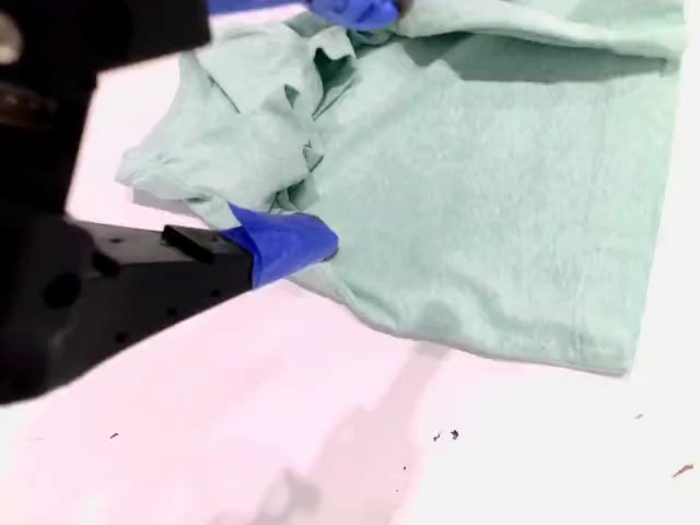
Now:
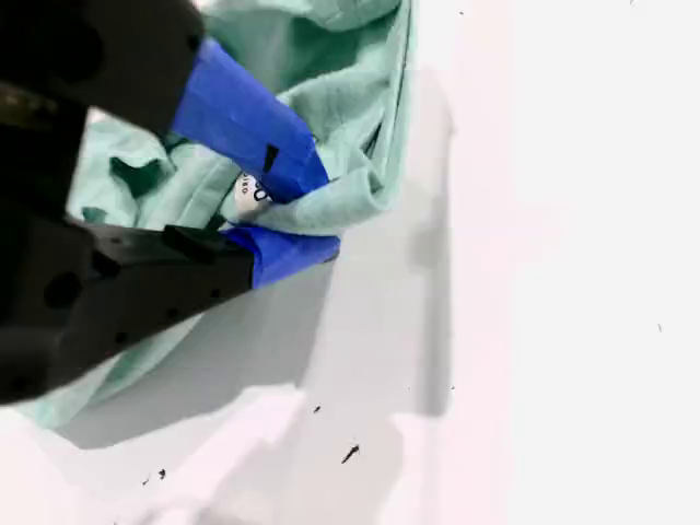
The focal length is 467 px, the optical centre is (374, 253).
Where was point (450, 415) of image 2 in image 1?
out of view
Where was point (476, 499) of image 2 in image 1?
out of view
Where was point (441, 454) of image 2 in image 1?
out of view
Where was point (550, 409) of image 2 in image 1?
out of view
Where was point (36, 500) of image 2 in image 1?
[323, 449]
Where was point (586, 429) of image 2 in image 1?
out of view
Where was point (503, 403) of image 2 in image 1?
out of view
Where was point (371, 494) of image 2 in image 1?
out of view
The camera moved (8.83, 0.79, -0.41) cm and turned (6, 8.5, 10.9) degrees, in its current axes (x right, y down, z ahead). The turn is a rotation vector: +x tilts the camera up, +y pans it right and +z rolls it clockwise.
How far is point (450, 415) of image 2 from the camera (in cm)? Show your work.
Match in image 1: out of view, so can't triangulate
Estimated depth ≈ 13.0 cm
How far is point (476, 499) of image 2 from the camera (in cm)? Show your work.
Match in image 1: out of view, so can't triangulate
Estimated depth ≈ 12.1 cm
